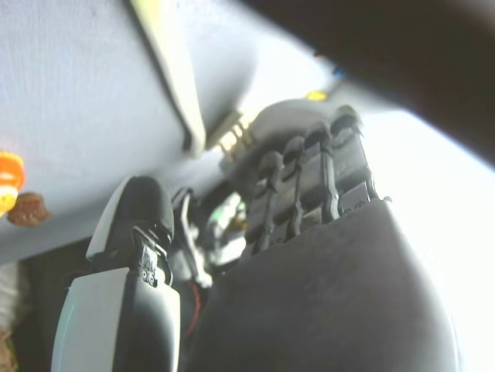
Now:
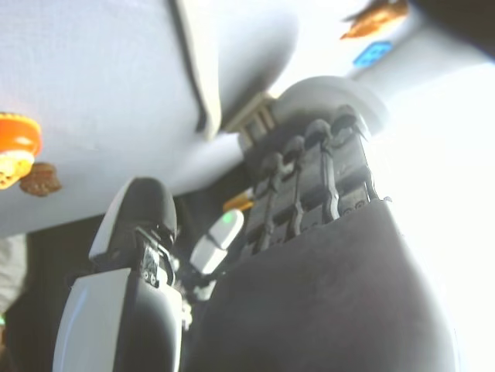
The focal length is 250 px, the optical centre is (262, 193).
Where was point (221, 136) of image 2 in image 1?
[206, 153]
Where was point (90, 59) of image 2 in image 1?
[67, 93]
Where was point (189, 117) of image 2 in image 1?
[174, 137]
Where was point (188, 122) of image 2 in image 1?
[173, 142]
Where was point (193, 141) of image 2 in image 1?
[181, 159]
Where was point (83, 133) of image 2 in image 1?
[68, 162]
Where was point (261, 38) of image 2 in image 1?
[236, 59]
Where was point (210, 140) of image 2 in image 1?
[197, 157]
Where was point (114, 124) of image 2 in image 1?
[97, 150]
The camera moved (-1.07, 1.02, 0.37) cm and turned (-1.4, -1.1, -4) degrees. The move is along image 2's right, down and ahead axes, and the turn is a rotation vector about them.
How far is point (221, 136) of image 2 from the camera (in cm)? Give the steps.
In image 1: (206, 153)
Lens distortion: small
With the camera's turn undone = (206, 153) rotated by (1.4, 1.1, 4) degrees = (214, 143)
Shift in x = 214 - 221 = -7 px, too small to triangulate
Estimated depth ≈ 47.8 cm
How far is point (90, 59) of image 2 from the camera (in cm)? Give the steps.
In image 1: (67, 93)
Lens distortion: small
With the camera's turn undone = (67, 93) rotated by (1.4, 1.1, 4) degrees = (80, 74)
Shift in y = 74 - 59 = 15 px
Pixels from centre = 74 - 193 = -119 px
Depth = (focal length · move down - pixels from centre · move ahead) / shift = (250 · 1.02 - (-119) · 0.37) / 15 = (255 - (-44.03)) / 15 = 299.03 / 15 = 19.9 cm
